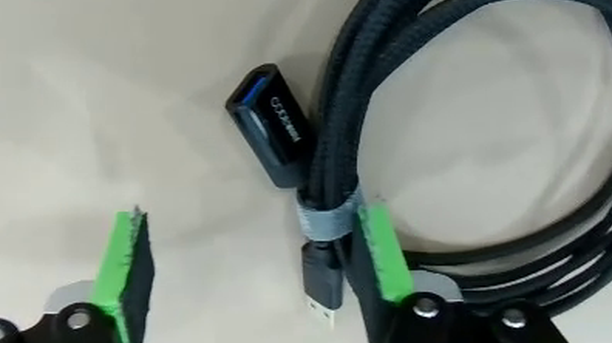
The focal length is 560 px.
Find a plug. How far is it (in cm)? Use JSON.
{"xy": [269, 122], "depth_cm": 14.0}
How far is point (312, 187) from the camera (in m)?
0.147
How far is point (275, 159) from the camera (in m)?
0.142
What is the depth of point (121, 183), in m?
0.166
